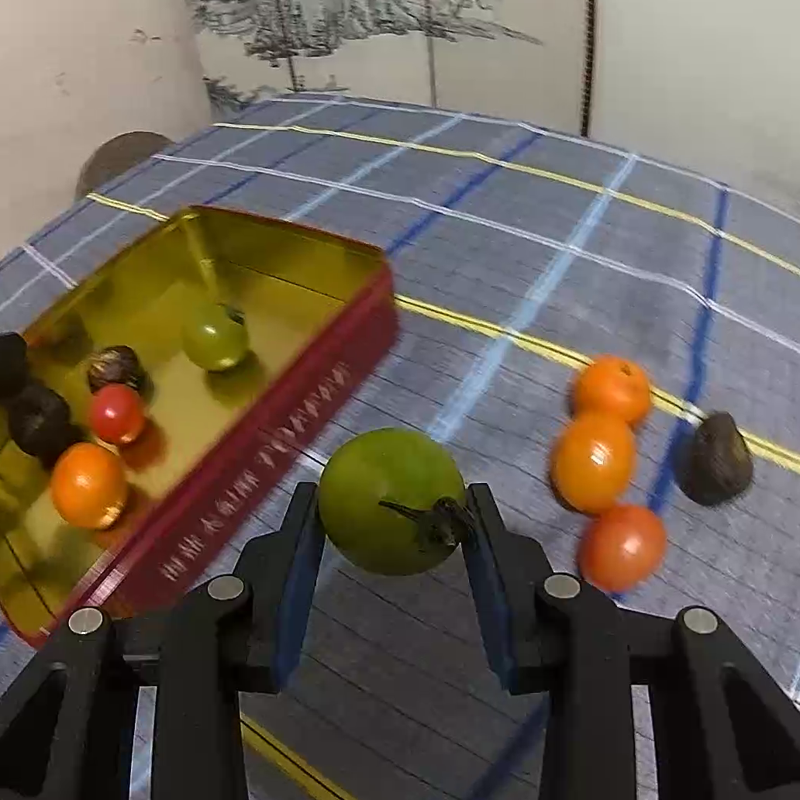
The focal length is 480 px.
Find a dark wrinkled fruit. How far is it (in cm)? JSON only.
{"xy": [714, 465], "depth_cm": 15.7}
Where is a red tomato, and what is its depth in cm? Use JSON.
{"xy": [115, 416], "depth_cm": 20.7}
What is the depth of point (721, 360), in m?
0.22
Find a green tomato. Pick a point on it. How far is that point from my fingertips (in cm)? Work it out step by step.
Where the fingertips would meet: pixel (393, 504), depth ≈ 12.9 cm
Green tomato: pixel (400, 465), depth ≈ 9.9 cm
Forward = object depth - fingertip depth = 9.9 - 12.9 = -3.0 cm
Right of the fingertips ≈ 0.1 cm
Down from the fingertips ≈ -1.7 cm
Total distance = sqrt(forward^2 + right^2 + down^2) = sqrt((-3.0)^2 + 0.1^2 + (-1.7)^2) = 3.4 cm
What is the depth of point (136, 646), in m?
0.06
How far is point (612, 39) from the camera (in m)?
0.56
